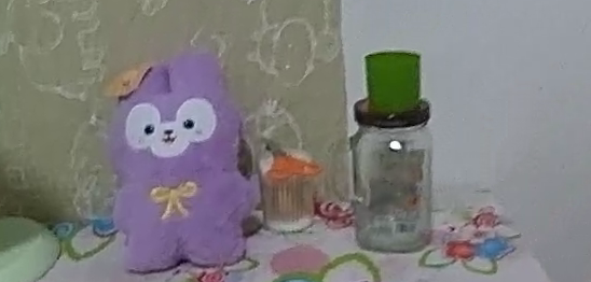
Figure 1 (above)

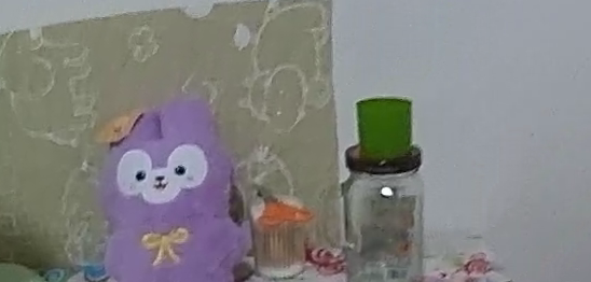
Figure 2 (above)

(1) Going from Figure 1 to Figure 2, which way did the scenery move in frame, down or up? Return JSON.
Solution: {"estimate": "down"}
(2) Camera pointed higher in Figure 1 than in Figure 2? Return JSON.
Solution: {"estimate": "no"}
